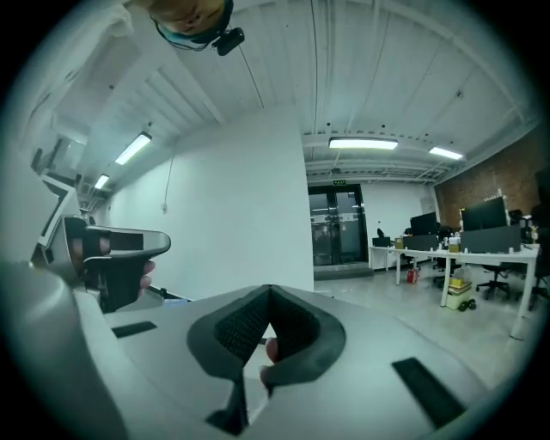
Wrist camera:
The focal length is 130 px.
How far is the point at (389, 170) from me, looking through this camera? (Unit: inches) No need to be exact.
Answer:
~106 in
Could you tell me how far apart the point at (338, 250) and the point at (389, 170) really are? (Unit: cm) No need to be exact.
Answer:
~264 cm
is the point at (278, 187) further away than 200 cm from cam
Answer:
Nope
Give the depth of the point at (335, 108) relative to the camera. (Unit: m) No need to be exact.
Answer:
~1.37 m
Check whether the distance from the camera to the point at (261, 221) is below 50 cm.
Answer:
Nope
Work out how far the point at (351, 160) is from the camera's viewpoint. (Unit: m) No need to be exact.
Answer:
~2.35 m
